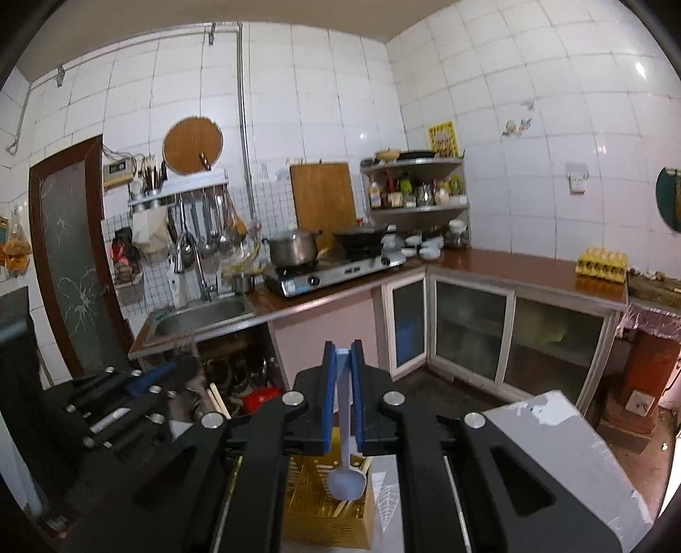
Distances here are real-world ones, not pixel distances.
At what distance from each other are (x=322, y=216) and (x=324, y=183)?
0.748 feet

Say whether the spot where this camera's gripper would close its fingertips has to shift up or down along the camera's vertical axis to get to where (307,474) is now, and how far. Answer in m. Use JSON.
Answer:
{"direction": "down", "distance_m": 0.191}

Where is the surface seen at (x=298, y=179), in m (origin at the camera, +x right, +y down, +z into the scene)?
(-0.273, -0.629, 1.560)

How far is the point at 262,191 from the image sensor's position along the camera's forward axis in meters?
1.479

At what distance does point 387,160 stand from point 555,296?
4.357 ft

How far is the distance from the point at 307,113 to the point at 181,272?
4.273 feet

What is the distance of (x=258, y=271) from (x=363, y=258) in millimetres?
615

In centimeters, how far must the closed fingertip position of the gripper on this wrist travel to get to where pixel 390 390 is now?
4.8

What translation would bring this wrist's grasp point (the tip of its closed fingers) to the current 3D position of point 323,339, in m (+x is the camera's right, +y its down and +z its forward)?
(-0.086, 0.249, 1.104)

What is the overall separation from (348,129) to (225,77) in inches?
37.99

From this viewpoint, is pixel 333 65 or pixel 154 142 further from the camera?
pixel 333 65

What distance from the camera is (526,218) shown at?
1306 mm

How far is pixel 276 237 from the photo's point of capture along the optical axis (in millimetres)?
1249

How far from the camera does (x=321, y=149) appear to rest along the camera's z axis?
1.623 metres

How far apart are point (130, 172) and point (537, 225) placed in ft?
7.873

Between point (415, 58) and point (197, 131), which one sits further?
point (415, 58)

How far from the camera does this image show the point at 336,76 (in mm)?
1565

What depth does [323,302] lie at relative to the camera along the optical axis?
112.9 cm

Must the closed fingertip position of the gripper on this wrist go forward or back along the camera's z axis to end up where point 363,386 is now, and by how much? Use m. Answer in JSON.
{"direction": "back", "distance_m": 0.045}

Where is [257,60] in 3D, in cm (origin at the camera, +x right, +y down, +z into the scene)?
(-57.2, -149.3, 125.4)

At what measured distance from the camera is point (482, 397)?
125.5cm

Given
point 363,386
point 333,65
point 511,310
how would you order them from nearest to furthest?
point 363,386 → point 511,310 → point 333,65

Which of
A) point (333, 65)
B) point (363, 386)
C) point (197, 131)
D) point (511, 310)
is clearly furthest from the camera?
point (333, 65)

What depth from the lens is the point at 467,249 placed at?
1694 mm

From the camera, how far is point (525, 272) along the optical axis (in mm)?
1056

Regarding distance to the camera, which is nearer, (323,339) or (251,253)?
(323,339)

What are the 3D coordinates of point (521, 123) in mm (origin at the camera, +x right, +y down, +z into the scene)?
(1100, -957, 1109)
